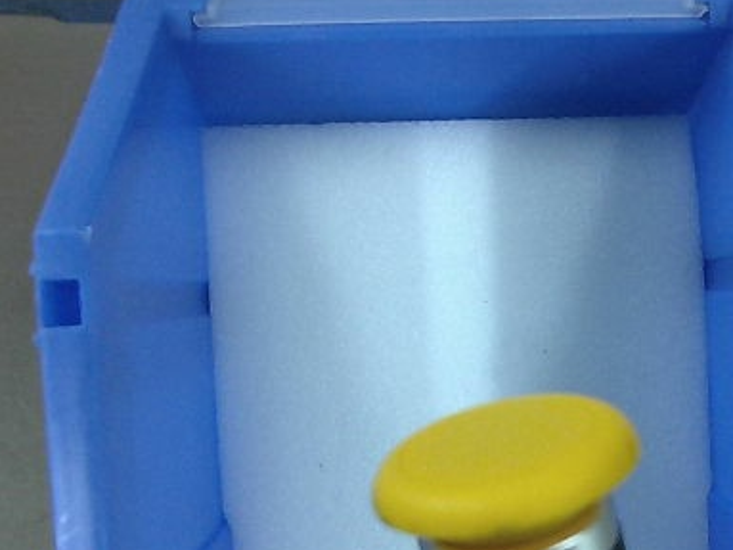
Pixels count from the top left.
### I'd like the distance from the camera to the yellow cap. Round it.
approx. 5 inches

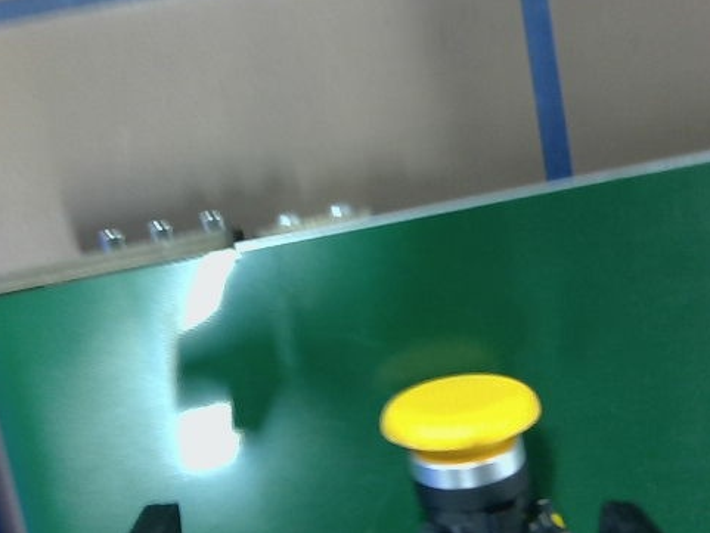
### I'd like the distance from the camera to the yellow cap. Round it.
approx. 7 inches

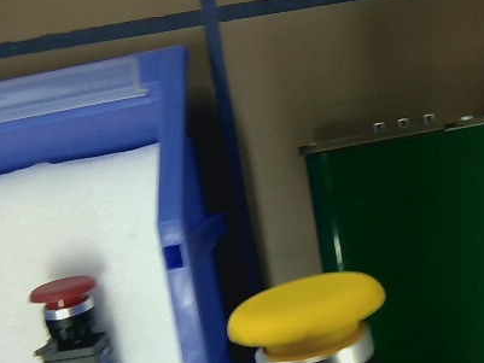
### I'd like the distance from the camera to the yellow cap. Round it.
approx. 6 inches

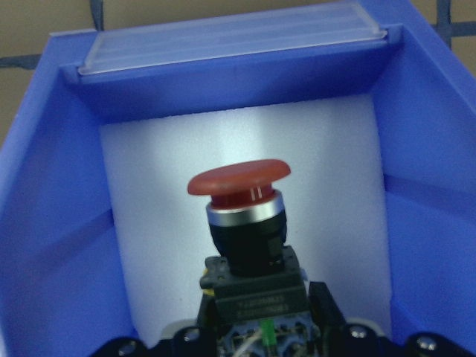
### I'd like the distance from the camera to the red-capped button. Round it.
approx. 5 inches

